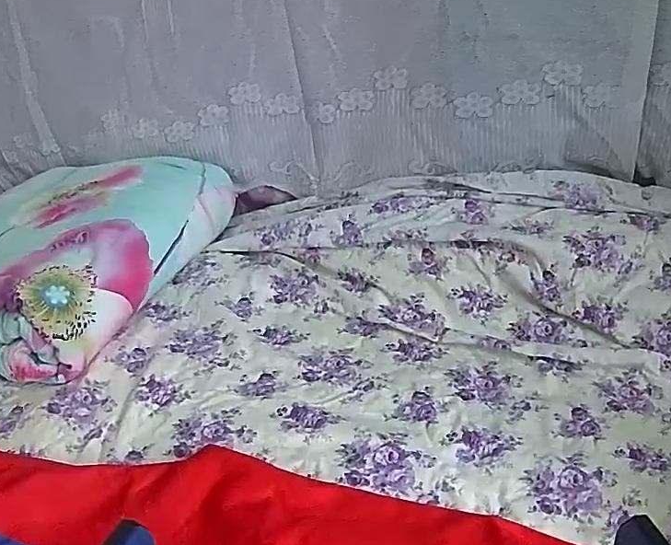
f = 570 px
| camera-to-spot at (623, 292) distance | 602 millimetres |
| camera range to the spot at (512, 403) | 525 millimetres |
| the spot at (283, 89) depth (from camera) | 791 millimetres |
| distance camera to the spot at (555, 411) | 505 millimetres |
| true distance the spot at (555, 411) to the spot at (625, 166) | 368 millimetres |
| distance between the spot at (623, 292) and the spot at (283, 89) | 532 millimetres |
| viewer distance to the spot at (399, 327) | 653 millimetres |
